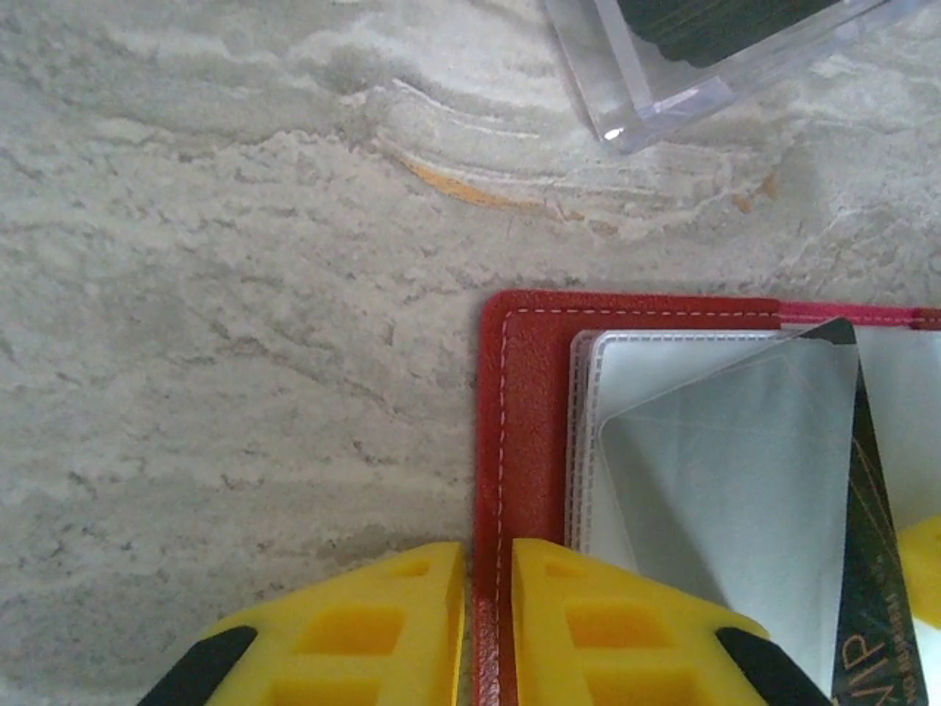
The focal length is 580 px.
- fingertip plane to the red card holder at [531, 327]: 1.8 cm.
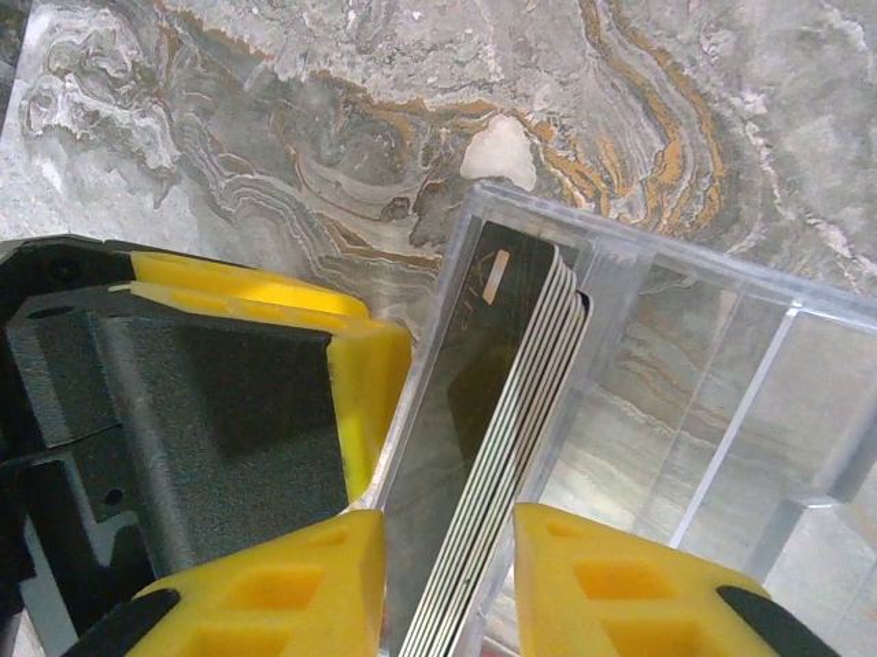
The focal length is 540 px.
- fingertip plane to the box at [710, 434]: 3.0 cm.
